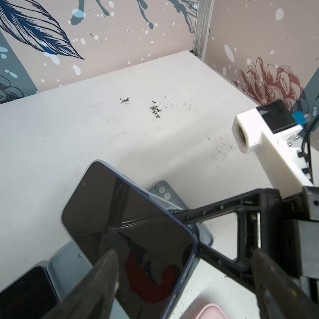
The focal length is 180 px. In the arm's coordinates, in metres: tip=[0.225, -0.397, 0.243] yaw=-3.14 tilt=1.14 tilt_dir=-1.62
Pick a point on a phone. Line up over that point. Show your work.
Phone: pixel (122, 220)
Where the gripper would land: (175, 272)
Error right in the picture: about -0.045 m
Error up in the picture: about 0.038 m
Picture right, in the arm's axes = (cos(yaw), sin(yaw)) = (cos(-3.14), sin(-3.14)) = (-1.000, -0.002)
Picture up, in the arm's axes = (-sin(yaw), cos(yaw)) = (0.002, -1.000)
Move = error right * picture right + error up * picture up = -0.045 * (-1.000, -0.002) + 0.038 * (0.002, -1.000) = (0.045, -0.038) m
Goal = tip + move = (0.225, -0.397) + (0.045, -0.038) = (0.270, -0.435) m
Length of the move = sqrt(0.045^2 + (-0.038)^2) = 0.059 m
Lined up already (within 0.02 m)? 0.059 >= 0.02, so no
